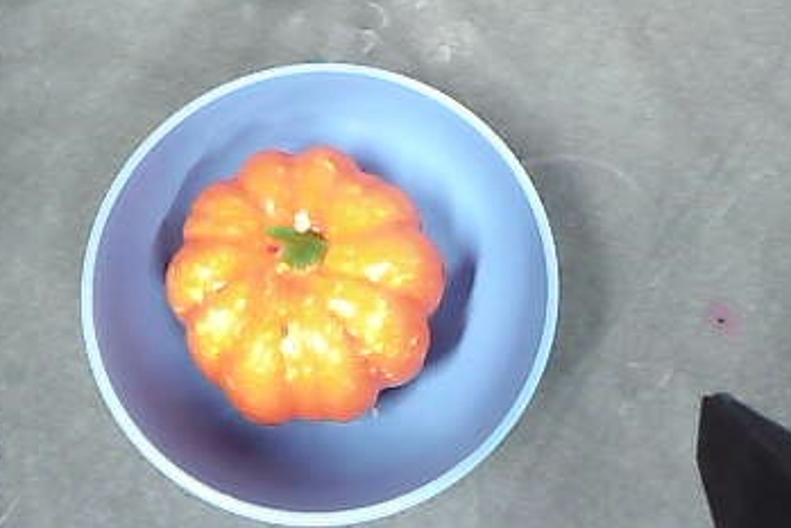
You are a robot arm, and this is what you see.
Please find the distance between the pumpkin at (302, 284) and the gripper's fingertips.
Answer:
About 16.3 centimetres.
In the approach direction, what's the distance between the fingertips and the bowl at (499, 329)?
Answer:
About 17.2 centimetres.
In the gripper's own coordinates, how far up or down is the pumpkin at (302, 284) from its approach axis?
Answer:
Down: 5.7 centimetres.
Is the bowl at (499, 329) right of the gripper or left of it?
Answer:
Right.
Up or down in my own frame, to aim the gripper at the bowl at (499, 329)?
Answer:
Down.
